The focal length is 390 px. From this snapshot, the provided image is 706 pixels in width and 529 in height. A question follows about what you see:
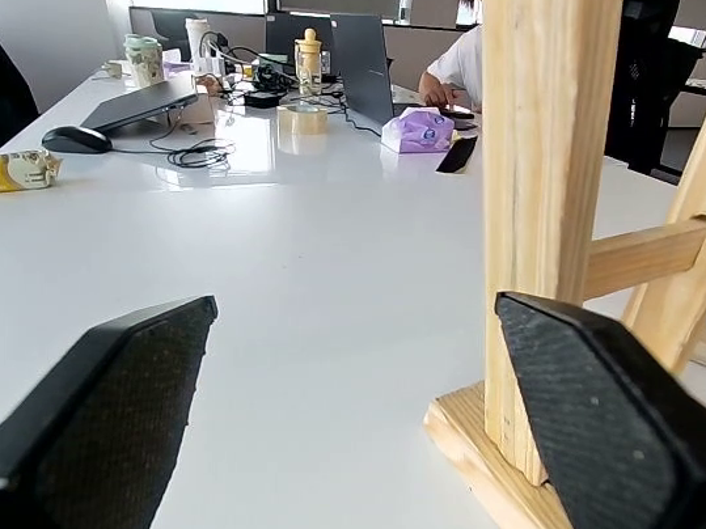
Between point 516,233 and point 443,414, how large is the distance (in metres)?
0.139

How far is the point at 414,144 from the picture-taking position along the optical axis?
32.50 inches

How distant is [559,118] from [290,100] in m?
1.301

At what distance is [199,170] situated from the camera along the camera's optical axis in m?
0.684

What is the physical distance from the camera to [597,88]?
12.3 cm

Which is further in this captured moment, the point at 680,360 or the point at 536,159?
the point at 680,360

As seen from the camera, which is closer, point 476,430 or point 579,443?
point 579,443

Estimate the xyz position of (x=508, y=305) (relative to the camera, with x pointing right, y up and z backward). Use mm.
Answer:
(37, -10, -95)

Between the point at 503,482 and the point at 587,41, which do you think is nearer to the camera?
the point at 587,41

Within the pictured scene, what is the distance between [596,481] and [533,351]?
0.086 ft

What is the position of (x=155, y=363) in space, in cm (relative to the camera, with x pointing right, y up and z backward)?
(-3.6, -1.8, -7.0)

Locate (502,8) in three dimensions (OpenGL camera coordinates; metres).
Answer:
(0.046, 0.080, -0.128)

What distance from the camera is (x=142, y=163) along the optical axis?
0.691 meters

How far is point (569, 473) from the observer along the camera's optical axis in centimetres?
6.8

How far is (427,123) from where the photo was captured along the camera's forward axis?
2.656ft

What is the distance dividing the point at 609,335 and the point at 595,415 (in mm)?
13

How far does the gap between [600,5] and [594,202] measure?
0.058m

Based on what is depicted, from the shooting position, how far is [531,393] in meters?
0.083

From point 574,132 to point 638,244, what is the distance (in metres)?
0.098

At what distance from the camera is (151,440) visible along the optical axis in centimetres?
6.7

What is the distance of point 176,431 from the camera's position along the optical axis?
77 mm

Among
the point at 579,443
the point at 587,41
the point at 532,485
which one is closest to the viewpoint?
the point at 579,443

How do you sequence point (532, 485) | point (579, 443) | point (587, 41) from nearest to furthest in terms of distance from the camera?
point (579, 443) → point (587, 41) → point (532, 485)
